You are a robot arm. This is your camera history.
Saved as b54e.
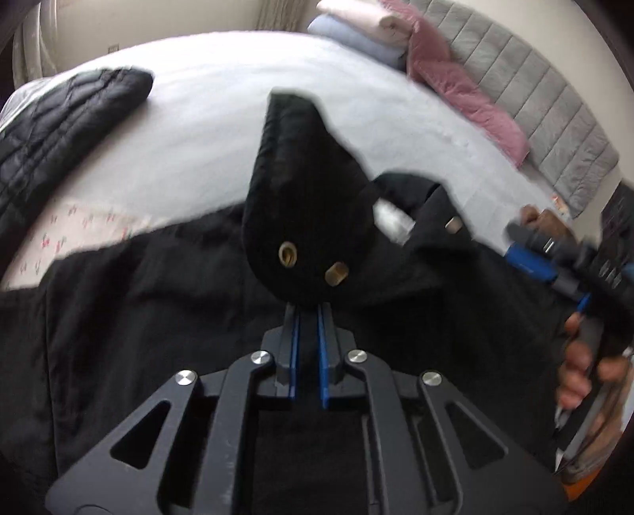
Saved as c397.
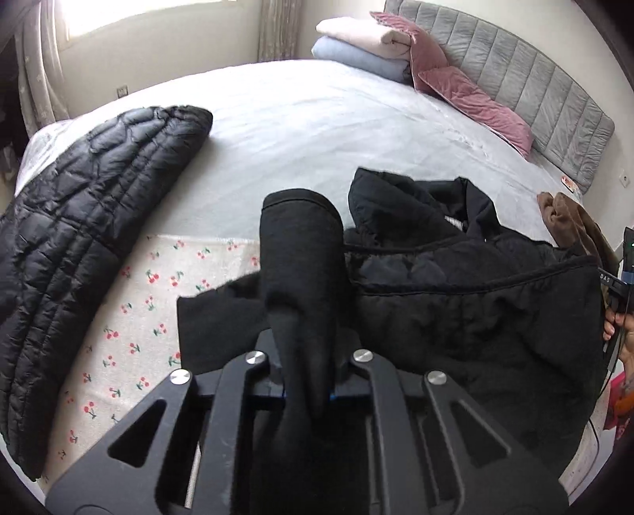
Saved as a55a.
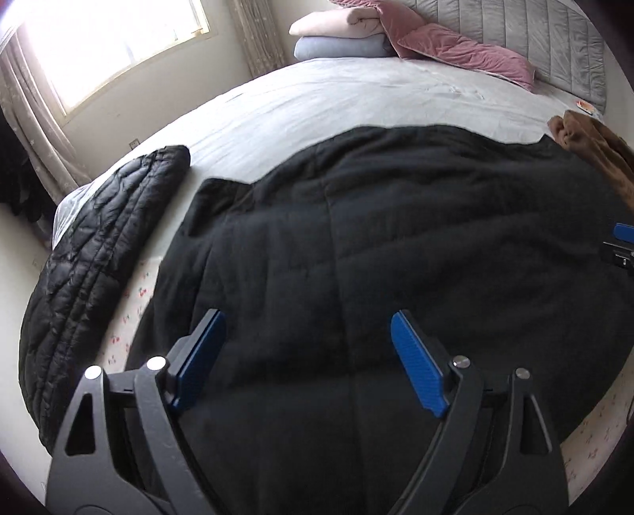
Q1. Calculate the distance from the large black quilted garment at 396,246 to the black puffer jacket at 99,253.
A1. 36.6 cm

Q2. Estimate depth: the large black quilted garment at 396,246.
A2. 14.7 cm

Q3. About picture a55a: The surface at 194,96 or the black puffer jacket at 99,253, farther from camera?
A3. The surface at 194,96

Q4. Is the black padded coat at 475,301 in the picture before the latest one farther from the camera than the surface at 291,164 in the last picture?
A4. No

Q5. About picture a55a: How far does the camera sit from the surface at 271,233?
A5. 19.6 cm

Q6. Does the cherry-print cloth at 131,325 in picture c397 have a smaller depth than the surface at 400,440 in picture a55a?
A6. No

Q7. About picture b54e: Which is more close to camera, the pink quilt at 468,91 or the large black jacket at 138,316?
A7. The large black jacket

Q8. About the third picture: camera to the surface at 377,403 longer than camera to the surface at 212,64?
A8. No

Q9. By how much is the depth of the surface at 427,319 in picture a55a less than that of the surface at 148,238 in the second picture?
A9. 11.1 cm

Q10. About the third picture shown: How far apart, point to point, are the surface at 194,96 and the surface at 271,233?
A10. 204.3 cm

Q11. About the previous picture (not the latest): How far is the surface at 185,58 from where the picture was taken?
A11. 121.8 cm

